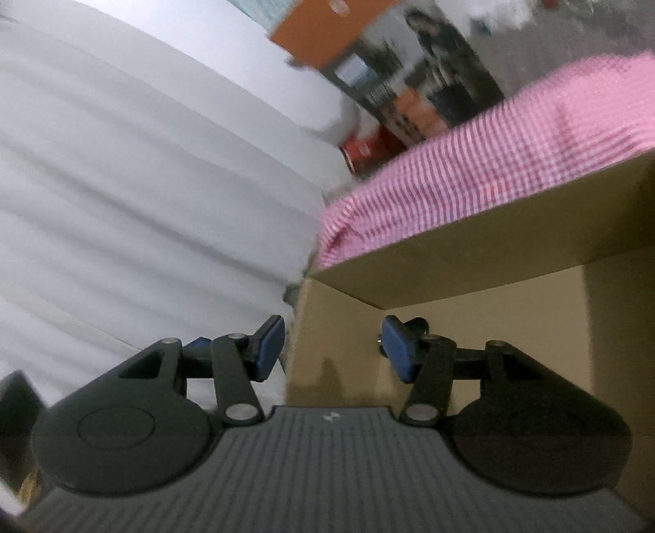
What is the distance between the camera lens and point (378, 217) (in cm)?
39.2

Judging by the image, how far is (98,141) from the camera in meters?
0.922

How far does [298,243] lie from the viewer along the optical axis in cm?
144.0

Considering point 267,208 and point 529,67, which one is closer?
point 529,67

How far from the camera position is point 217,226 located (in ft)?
4.039

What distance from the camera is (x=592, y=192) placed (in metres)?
0.120

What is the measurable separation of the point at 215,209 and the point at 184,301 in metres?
0.402

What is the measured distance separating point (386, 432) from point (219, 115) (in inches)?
56.87

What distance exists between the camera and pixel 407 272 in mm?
247

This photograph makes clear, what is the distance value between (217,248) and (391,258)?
1121 mm

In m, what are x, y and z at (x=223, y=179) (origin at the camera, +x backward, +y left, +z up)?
(-1.252, 0.470, 0.357)

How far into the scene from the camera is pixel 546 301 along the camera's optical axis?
0.201 meters

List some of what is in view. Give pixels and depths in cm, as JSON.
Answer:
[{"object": "white curtain", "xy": [143, 185], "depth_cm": 104.6}]

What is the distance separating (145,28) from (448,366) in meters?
1.544

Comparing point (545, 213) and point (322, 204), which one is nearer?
point (545, 213)

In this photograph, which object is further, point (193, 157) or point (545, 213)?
point (193, 157)

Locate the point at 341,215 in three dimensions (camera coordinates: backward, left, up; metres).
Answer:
(-0.431, -0.014, 0.066)

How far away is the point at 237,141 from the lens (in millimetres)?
1335
